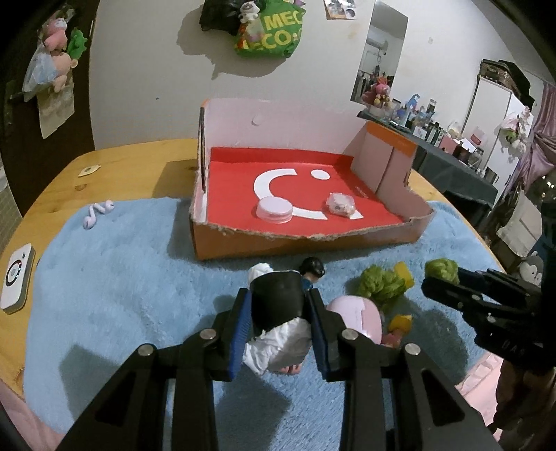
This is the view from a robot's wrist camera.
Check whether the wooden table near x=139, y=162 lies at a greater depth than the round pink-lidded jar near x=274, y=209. Yes.
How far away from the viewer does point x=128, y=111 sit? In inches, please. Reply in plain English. In this image, the depth of point x=128, y=111 is roughly 36.0 inches.
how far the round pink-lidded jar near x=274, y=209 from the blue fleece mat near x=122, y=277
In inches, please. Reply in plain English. A straight line from the round pink-lidded jar near x=274, y=209 to the blue fleece mat near x=122, y=277 would be 6.6 inches long.
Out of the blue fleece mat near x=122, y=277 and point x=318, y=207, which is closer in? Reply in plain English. From the camera's viewpoint, the closer of the blue fleece mat near x=122, y=277 and point x=318, y=207 is the blue fleece mat near x=122, y=277.
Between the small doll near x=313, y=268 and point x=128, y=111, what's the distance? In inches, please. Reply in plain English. The real-world distance between the small doll near x=313, y=268 and point x=128, y=111 is approximately 58.6 inches.
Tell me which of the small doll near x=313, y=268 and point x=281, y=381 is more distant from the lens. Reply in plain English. When the small doll near x=313, y=268 and point x=281, y=381 are compared by camera distance, the farther is the small doll near x=313, y=268.
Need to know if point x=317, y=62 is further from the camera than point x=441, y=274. Yes.
